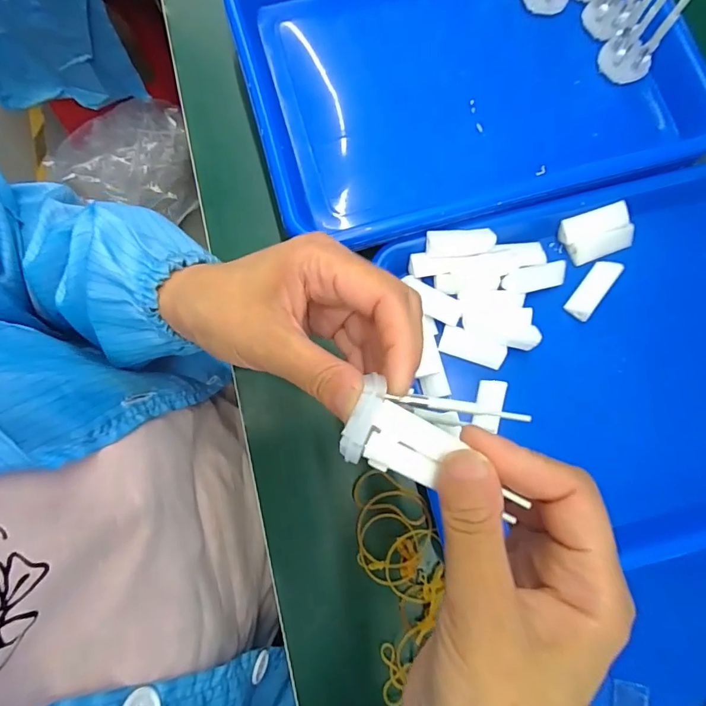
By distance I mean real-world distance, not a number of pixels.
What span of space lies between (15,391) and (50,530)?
0.061 m

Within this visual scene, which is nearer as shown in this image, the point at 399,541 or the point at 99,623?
the point at 99,623

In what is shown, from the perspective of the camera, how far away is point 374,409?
0.173 metres

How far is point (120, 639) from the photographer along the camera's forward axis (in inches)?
7.88

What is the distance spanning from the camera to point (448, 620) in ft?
0.476

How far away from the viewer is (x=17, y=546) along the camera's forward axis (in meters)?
0.171

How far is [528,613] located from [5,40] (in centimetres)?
116.1

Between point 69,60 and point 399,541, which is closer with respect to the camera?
point 399,541

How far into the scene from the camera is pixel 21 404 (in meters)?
0.192

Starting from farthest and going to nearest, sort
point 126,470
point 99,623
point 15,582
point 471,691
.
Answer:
point 126,470 > point 99,623 > point 15,582 > point 471,691

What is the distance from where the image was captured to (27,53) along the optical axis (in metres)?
0.833

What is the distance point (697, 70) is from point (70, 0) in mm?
882

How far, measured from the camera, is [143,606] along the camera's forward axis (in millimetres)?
213

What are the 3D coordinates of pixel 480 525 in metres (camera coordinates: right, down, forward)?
(0.043, 0.058, 0.150)

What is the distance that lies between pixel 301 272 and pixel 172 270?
75 mm

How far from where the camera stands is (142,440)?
0.244m

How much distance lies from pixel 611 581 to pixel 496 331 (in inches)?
7.55

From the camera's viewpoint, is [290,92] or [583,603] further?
[290,92]

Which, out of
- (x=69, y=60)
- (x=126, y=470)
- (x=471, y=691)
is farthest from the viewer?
(x=69, y=60)

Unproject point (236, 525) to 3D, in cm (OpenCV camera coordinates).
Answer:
(-8.9, 13.2, 33.9)

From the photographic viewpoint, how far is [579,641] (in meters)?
0.141

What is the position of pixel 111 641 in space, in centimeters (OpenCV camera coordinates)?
(-10.7, 12.8, 19.7)

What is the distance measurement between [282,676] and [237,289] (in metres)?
0.308
